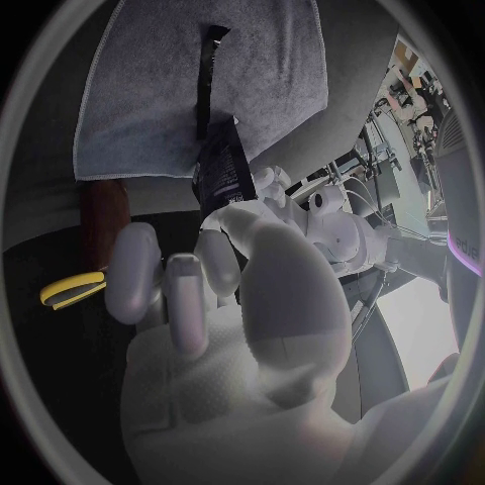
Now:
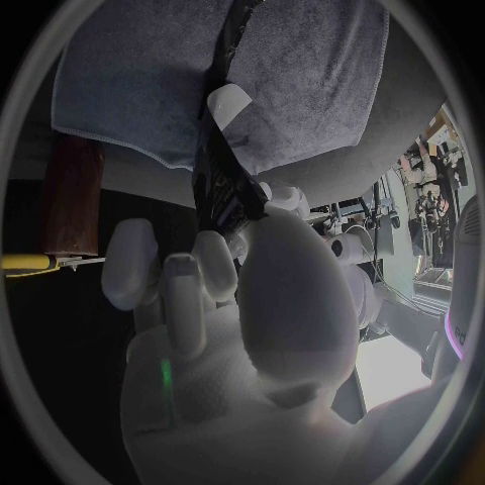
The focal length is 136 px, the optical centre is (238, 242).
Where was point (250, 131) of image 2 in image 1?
hidden
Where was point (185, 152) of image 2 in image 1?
[186, 165]
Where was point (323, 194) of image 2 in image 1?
[314, 159]
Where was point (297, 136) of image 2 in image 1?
[272, 122]
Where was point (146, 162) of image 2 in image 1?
[158, 183]
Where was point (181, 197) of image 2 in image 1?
[190, 203]
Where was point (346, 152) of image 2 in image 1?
[319, 116]
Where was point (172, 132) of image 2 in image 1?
[177, 154]
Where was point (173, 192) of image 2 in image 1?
[183, 201]
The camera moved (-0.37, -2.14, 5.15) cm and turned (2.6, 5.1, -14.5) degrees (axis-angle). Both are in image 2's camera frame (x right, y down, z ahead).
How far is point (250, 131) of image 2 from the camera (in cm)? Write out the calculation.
Same point in image 1: hidden, so can't triangulate
Depth by eye: about 15.5 cm
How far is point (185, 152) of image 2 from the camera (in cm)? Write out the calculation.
Same point in image 1: (186, 165)
Lens distortion: too large to triangulate
Depth by eye: about 16.7 cm
